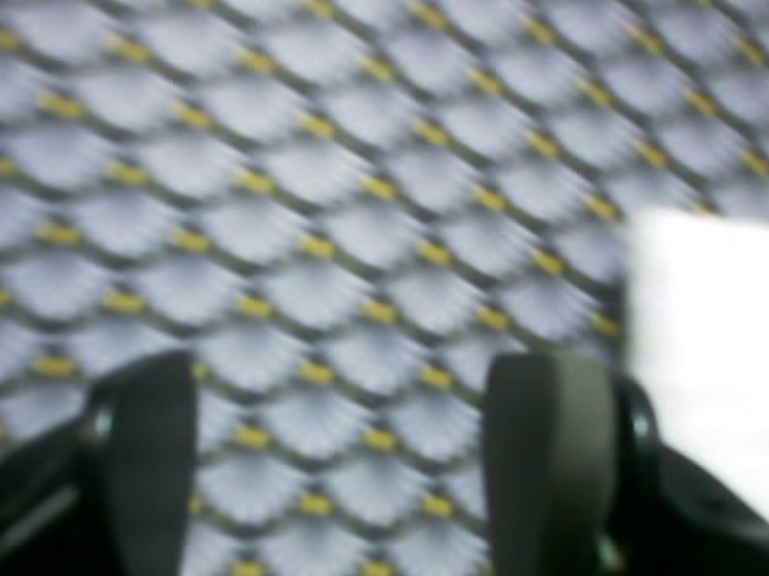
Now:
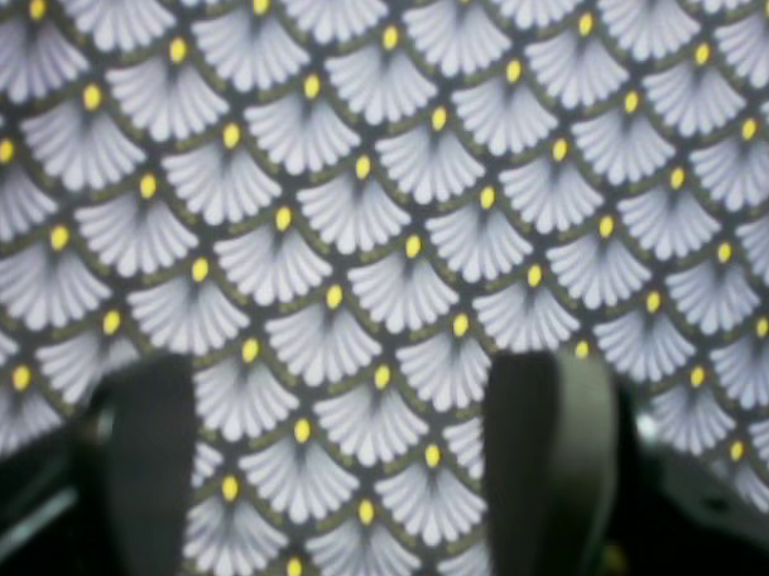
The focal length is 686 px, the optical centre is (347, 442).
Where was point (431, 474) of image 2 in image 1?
out of view
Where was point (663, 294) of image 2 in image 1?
[324, 495]
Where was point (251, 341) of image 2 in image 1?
out of view
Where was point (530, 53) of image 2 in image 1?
[143, 283]
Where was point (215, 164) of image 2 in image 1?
out of view
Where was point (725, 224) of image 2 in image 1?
[378, 410]
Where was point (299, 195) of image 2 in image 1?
out of view
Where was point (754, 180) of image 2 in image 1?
[401, 359]
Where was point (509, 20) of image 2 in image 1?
[115, 255]
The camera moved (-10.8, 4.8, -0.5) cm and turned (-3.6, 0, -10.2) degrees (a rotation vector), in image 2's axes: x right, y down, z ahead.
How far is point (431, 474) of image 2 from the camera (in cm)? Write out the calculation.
Match in image 1: out of view, so can't triangulate
Depth ≈ 20.4 cm
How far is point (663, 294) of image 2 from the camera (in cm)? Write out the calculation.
Match in image 1: (324, 495)
Lens distortion: small
With the camera's turn undone = (324, 495) rotated by (3.6, 0, 10.2) degrees = (319, 447)
Parallax in x = 319 - 663 = -344 px
Pixels from centre = 319 - 347 = -28 px
Depth = (focal length * move right - pixels from centre * move ahead) / parallax = (686 * (-10.8) - (-28) * (-0.5)) / (-344) = (-7408.8 - 14) / (-344) = -7422.8 / (-344) = 21.6 cm
